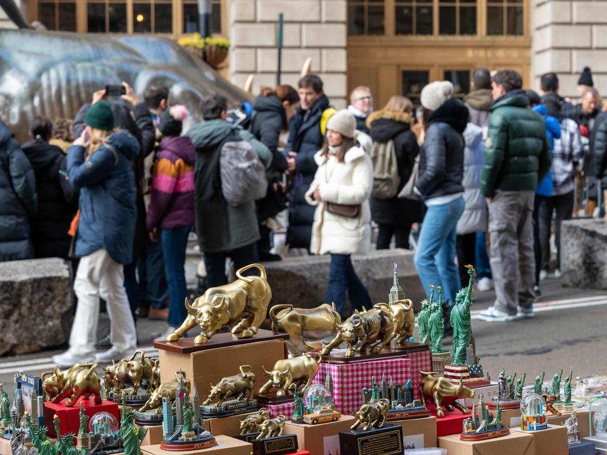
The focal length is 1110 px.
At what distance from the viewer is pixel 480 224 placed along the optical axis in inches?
405

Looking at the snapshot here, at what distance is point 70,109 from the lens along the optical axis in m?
14.0

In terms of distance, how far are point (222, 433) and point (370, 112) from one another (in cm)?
776

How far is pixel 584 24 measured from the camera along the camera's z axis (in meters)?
22.8

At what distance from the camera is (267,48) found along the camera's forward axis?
22.0 meters

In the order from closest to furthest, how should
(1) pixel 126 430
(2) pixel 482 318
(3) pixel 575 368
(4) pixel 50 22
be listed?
(1) pixel 126 430 < (3) pixel 575 368 < (2) pixel 482 318 < (4) pixel 50 22

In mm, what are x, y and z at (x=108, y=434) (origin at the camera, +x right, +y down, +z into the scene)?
(-609, 647, 3486)

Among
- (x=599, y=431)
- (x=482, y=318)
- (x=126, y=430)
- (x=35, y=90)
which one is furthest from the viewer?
(x=35, y=90)

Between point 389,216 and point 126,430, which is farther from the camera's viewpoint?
point 389,216

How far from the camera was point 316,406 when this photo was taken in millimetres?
3590

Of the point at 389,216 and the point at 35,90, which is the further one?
the point at 35,90

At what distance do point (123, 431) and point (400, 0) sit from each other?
20.8 meters

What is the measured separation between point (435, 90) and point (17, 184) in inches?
134

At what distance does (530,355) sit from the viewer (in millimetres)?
7975

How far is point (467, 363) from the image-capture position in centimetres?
432

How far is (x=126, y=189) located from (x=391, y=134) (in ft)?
10.3

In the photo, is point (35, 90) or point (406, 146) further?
point (35, 90)

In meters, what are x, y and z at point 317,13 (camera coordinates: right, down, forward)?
(0.28, -4.25, 22.05)

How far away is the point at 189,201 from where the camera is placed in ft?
28.8

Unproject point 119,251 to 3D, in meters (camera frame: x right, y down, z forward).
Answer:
(-1.29, 0.17, 7.82)

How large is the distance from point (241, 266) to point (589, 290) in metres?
4.17

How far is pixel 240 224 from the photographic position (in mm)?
8575

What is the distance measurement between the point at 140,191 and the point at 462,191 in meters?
2.60
